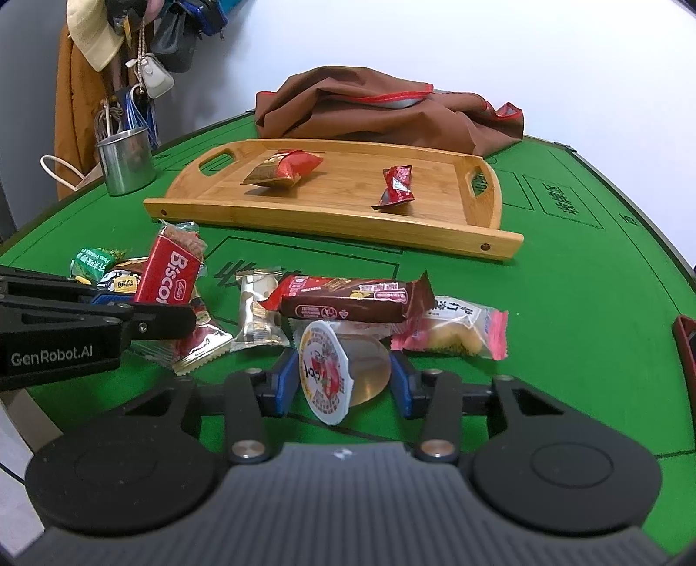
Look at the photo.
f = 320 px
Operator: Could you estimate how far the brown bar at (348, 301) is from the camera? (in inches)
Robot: The depth of the brown bar at (348, 301) is 6.4 inches.
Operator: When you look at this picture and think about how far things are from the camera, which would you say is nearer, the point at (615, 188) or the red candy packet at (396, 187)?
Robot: Comparing the point at (615, 188) with the red candy packet at (396, 187), the nearer to the camera is the red candy packet at (396, 187).
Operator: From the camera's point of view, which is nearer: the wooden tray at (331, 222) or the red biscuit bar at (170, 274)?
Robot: Of the wooden tray at (331, 222) and the red biscuit bar at (170, 274), the camera is closer to the red biscuit bar.
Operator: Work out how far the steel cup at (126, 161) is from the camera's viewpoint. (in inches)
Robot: The picture puts the steel cup at (126, 161) at a depth of 15.0 inches.
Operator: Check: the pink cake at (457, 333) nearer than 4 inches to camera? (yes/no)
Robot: No
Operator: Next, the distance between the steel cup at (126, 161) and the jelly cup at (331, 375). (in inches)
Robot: The straight-line distance between the steel cup at (126, 161) and the jelly cup at (331, 375) is 18.1 inches.
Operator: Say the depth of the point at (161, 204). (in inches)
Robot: The distance between the lens and the point at (161, 204) is 11.8 inches.
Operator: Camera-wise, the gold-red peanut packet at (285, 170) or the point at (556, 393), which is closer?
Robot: Of the gold-red peanut packet at (285, 170) and the point at (556, 393), the one in front from the camera's view is the point at (556, 393).
